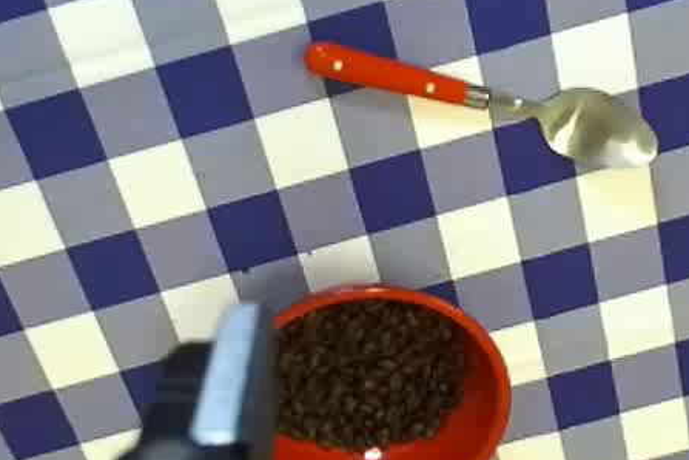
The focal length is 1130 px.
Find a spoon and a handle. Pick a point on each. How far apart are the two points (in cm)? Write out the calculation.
Spoon: pixel (594, 127), depth ≈ 60.9 cm
Handle: pixel (335, 60), depth ≈ 57.6 cm
Offset across the image ≈ 14.2 cm
Depth offset = 60.9 - 57.6 = 3.3 cm
Straight-line distance = √(offset across the image² + depth offset²) = √(14.2² + 3.3²) = 14.6 cm
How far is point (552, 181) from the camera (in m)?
0.630
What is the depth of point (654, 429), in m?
0.718
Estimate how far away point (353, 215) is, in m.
0.629
